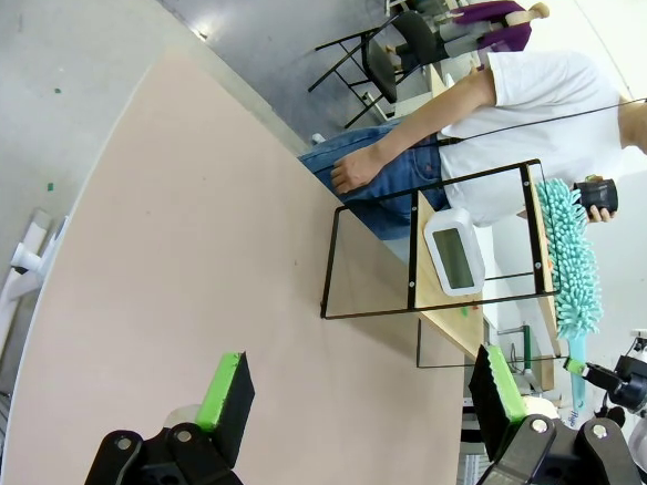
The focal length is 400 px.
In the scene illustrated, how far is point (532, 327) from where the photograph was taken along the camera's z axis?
2471 mm

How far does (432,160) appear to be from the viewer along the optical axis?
88.6 cm

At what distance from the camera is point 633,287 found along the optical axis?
7.883 feet

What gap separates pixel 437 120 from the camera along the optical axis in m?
0.782

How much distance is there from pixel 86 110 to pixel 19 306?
717 millimetres

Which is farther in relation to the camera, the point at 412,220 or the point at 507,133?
the point at 507,133

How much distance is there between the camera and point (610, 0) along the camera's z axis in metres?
2.589

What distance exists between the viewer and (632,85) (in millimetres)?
2439

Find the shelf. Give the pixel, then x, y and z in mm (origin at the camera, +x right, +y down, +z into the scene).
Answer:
(414, 251), at (134, 14, 578)

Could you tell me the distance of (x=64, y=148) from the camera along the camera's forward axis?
111.6cm

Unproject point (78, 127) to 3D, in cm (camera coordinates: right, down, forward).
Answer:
(-84.2, -39.6, 116.4)

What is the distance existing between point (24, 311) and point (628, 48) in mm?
4293

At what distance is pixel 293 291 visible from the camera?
23.00 inches

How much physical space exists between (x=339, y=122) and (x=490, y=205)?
2.056 metres

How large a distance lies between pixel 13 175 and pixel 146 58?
77.7 centimetres

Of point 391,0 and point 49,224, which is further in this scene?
point 391,0

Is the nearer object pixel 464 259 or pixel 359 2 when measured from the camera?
pixel 464 259

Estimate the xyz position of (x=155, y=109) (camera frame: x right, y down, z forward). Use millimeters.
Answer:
(-199, -159, 432)
